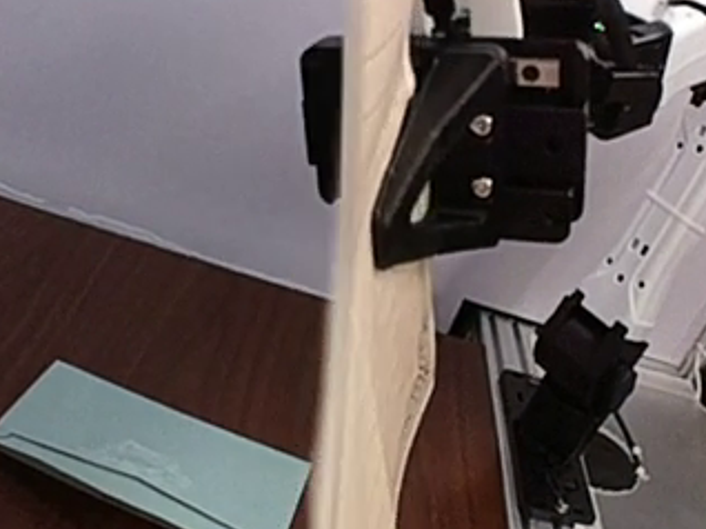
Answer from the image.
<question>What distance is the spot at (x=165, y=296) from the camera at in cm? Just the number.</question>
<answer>69.4</answer>
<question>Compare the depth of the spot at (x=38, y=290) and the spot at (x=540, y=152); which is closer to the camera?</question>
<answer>spot at (x=540, y=152)</answer>
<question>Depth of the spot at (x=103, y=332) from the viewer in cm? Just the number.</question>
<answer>61.7</answer>
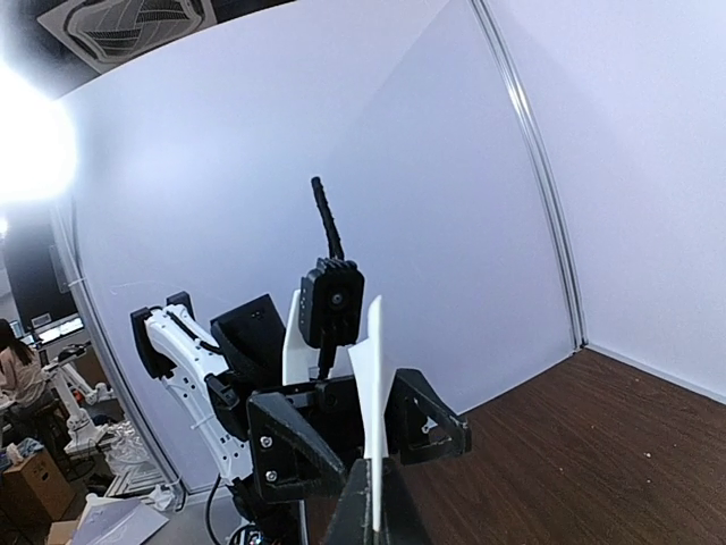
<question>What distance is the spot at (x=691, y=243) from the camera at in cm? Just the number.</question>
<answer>47.4</answer>
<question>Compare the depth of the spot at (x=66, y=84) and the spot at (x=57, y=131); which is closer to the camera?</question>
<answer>spot at (x=57, y=131)</answer>
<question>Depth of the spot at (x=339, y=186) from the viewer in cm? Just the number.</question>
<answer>71.9</answer>
